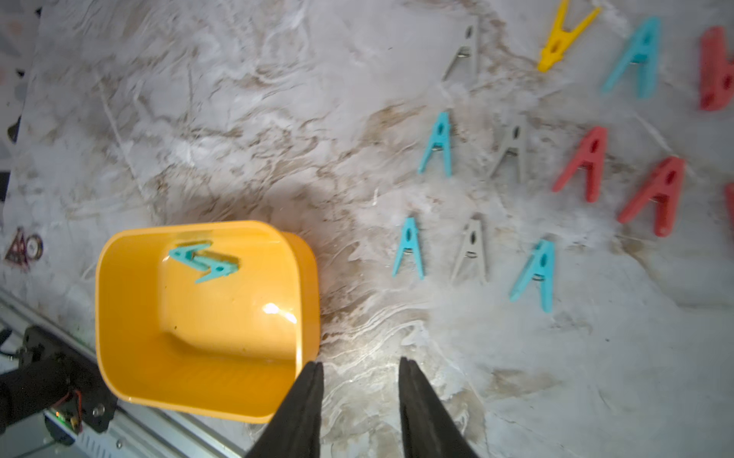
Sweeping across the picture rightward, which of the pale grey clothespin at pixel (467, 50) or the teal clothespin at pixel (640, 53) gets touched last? the teal clothespin
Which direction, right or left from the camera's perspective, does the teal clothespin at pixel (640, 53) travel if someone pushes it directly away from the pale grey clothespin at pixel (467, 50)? right
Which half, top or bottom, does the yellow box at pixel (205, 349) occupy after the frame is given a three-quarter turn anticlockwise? top
